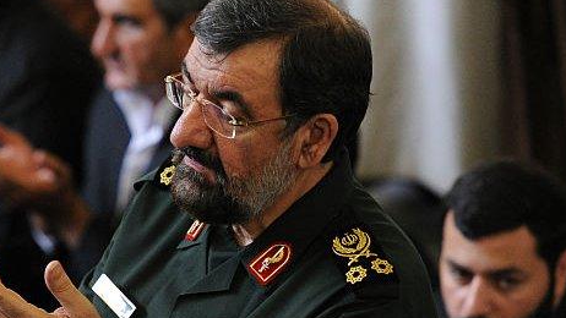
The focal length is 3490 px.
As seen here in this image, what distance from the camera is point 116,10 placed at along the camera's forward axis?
808 centimetres

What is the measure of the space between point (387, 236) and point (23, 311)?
0.59m

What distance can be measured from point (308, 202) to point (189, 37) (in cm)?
379

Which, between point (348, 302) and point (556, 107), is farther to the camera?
point (556, 107)

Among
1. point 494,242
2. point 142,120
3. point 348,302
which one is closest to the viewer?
point 348,302

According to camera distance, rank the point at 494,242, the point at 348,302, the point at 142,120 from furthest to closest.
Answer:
the point at 142,120 → the point at 494,242 → the point at 348,302

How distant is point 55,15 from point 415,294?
4541 mm

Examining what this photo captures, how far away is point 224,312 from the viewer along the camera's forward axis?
4.29 metres

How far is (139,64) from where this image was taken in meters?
8.03

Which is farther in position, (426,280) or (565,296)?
(565,296)

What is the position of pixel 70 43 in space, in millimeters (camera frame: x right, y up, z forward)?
(-526, 286, 8634)

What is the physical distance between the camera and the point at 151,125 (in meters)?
8.15

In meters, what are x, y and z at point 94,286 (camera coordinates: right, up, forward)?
(-0.25, -0.17, 4.57)

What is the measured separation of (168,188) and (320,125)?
0.43m

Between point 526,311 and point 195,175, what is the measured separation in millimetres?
2558

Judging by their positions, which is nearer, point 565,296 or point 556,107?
point 565,296

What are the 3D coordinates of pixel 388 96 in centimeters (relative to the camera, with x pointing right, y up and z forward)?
(27, 16, 890)

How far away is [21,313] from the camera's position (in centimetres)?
393

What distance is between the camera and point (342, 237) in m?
4.25

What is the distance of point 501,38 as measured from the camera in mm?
8888

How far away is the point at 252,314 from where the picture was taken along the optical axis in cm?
422

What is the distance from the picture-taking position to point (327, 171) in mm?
4350

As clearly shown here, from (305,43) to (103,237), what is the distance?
3549mm
